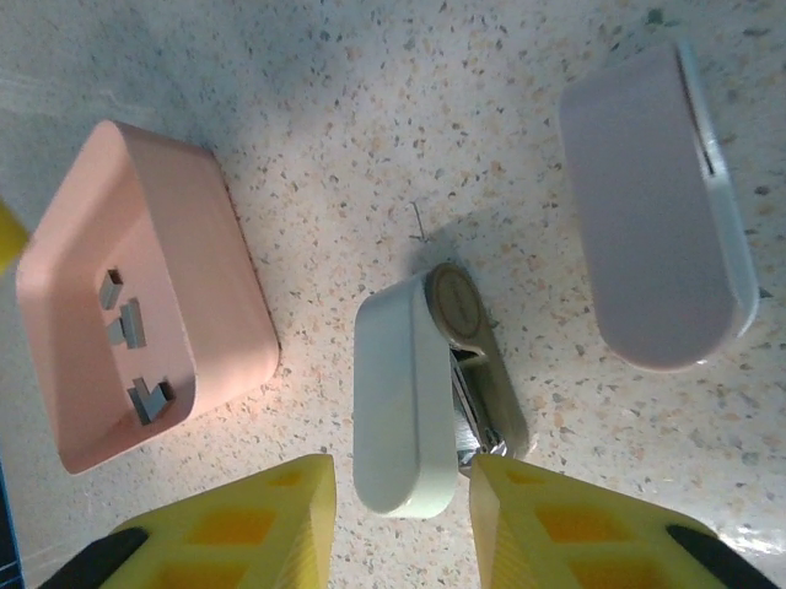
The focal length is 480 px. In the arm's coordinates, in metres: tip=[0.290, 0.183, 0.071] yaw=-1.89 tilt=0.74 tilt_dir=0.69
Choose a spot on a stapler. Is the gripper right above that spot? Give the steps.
Stapler: at (399, 411)
Going straight down, the gripper lands at: (519, 406)
Error right in the image ~ -0.015 m
Error up in the image ~ 0.006 m
Image right, in the arm's axes = (cos(yaw), sin(yaw)) = (cos(-1.89), sin(-1.89)) = (-0.314, -0.949)
Image up, in the arm's axes = (-sin(yaw), cos(yaw)) = (0.949, -0.314)
Move = error right * image right + error up * image up = -0.015 * (-0.314, -0.949) + 0.006 * (0.949, -0.314) = (0.010, 0.012) m
Target = tip + move = (0.290, 0.183) + (0.010, 0.012) = (0.300, 0.195) m
Length of the move = sqrt(0.010**2 + 0.012**2) = 0.016 m
Lined up (within 0.02 m)? 0.016 < 0.02, so yes
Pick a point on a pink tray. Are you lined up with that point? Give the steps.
Pink tray: at (227, 264)
Going straight down, the gripper lands at: (519, 406)
Error right in the image ~ -0.124 m
Error up in the image ~ 0.040 m
Image right, in the arm's axes = (cos(yaw), sin(yaw)) = (cos(-1.89), sin(-1.89)) = (-0.314, -0.949)
Image up, in the arm's axes = (-sin(yaw), cos(yaw)) = (0.949, -0.314)
Move = error right * image right + error up * image up = -0.124 * (-0.314, -0.949) + 0.040 * (0.949, -0.314) = (0.077, 0.105) m
Target = tip + move = (0.290, 0.183) + (0.077, 0.105) = (0.367, 0.288) m
Length of the move = sqrt(0.077**2 + 0.105**2) = 0.130 m
Lined up (within 0.02 m)? 0.130 >= 0.02, so no
